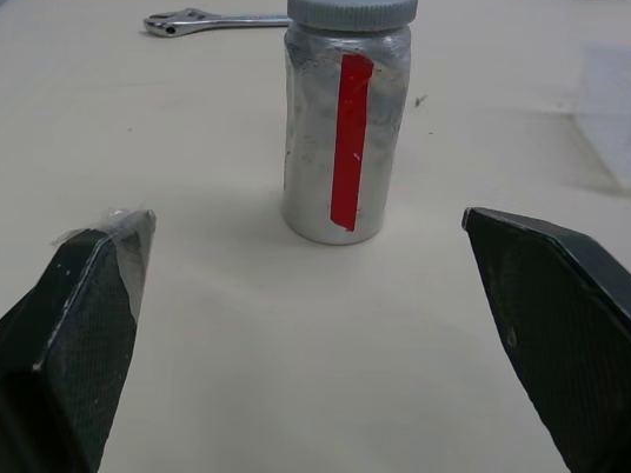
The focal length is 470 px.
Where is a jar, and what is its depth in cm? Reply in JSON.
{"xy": [345, 132], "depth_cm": 18.3}
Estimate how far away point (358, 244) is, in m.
0.207
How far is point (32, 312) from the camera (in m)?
0.062
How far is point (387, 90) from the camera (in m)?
0.177
